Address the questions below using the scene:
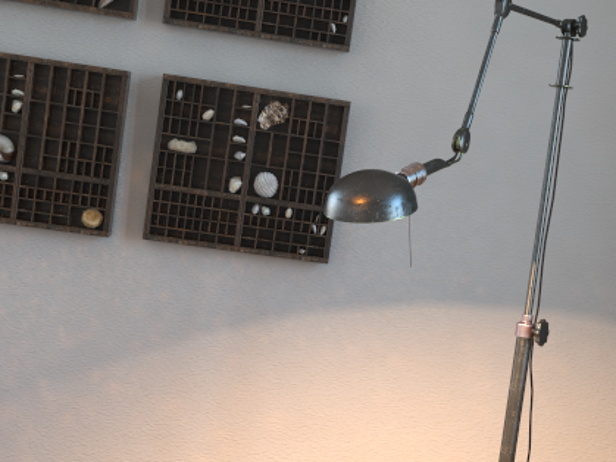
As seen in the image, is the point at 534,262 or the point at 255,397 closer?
the point at 534,262

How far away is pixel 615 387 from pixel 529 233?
0.47m

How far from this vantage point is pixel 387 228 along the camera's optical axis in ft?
11.1

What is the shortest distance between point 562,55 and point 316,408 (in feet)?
4.06

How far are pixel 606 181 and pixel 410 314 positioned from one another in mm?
623

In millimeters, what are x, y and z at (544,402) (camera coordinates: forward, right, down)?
(3405, 626, 454)

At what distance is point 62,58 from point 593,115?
136 cm

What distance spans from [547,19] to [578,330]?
115 centimetres

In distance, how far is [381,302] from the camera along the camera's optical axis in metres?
3.38

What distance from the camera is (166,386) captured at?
11.0ft

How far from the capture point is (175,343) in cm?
336

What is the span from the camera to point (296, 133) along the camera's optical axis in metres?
3.33

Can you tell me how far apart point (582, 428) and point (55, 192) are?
1493 mm

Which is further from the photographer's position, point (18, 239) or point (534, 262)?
point (18, 239)

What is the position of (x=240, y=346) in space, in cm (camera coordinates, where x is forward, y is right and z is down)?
(337, -17, 30)

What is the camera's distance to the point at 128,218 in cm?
335

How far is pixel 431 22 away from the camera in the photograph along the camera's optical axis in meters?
3.36

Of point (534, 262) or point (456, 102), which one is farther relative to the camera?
point (456, 102)

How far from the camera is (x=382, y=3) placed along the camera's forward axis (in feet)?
11.0

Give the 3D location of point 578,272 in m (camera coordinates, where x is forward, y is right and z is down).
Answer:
(3.40, 0.71, 0.11)

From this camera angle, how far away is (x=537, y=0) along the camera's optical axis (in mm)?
3365
